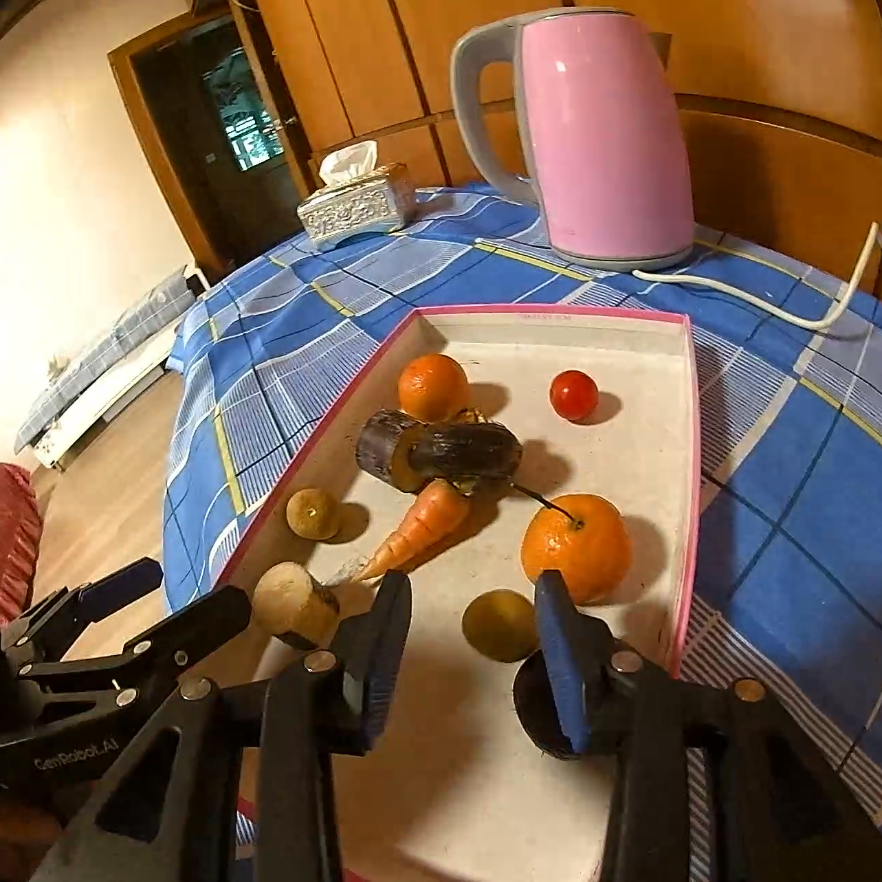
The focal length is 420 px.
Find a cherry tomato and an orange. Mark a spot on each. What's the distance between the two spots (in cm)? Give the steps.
Cherry tomato: at (575, 396), depth ≈ 20.3 cm
Orange: at (586, 548), depth ≈ 13.5 cm
Offset in the image plane ≈ 6.3 cm
Depth offset = 20.3 - 13.5 = 6.8 cm
Total distance = sqrt(offset in the image plane^2 + depth offset^2) = sqrt(6.3^2 + 6.8^2) = 9.3 cm
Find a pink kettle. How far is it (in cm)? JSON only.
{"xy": [597, 113], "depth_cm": 22.0}
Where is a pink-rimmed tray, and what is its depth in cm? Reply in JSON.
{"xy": [456, 796], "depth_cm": 11.6}
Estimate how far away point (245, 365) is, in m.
0.37
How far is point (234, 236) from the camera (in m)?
3.11
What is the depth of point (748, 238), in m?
0.34
